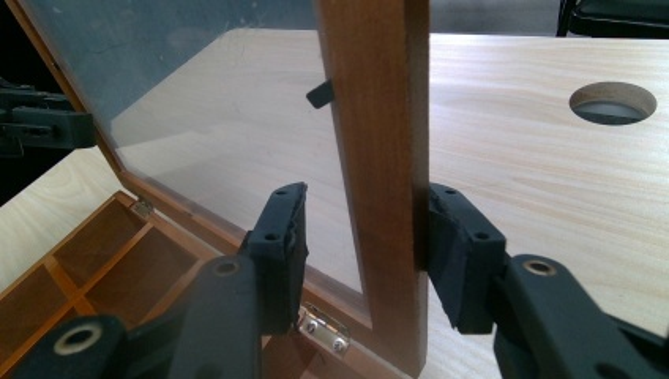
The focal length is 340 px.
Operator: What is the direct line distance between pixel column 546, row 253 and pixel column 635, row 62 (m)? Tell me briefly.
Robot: Approximately 0.190 meters.
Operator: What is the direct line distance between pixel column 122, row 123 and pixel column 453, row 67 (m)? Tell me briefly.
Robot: Approximately 0.283 meters.
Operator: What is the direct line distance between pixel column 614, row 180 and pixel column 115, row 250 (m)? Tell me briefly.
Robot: Approximately 0.351 meters.
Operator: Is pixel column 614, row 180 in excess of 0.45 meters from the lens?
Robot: nope
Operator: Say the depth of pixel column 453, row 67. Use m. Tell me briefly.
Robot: Maybe 0.328 meters.
